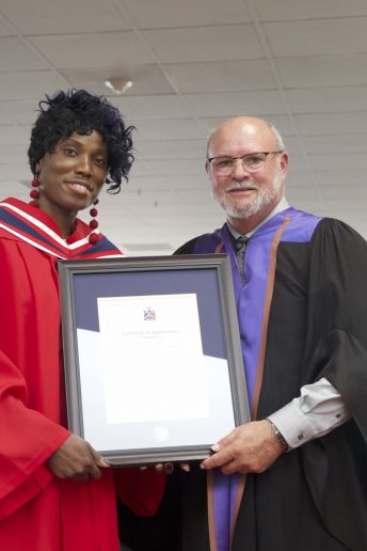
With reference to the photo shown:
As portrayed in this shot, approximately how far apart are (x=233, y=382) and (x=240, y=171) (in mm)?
617

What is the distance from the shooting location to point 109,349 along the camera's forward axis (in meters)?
2.30

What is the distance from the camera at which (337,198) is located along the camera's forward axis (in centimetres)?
978

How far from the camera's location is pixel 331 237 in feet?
8.29

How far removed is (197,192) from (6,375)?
7.48 m

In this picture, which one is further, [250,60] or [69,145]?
[250,60]

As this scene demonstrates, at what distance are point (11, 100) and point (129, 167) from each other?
4.36 metres

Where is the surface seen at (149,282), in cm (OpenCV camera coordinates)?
(-8, 2, 237)

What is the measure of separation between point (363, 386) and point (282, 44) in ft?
12.6

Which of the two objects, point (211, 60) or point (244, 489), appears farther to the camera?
point (211, 60)

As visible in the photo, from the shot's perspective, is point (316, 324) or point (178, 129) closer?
point (316, 324)

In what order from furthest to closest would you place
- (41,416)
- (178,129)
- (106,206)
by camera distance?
(106,206), (178,129), (41,416)

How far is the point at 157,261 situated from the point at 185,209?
805cm

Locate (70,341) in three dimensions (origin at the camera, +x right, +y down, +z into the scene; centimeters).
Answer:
(-26, 15, 227)

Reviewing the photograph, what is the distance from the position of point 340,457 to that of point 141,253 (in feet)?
35.8

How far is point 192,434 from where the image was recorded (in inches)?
88.7

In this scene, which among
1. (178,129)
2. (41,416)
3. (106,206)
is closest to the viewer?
(41,416)

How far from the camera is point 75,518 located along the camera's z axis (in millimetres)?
2294

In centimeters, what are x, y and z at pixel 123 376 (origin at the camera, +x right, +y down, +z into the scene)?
(-14, 23, 228)

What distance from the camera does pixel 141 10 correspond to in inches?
209

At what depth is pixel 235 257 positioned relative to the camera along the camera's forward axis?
2.63m

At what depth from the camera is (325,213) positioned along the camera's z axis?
10468mm

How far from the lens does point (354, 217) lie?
10.7 m
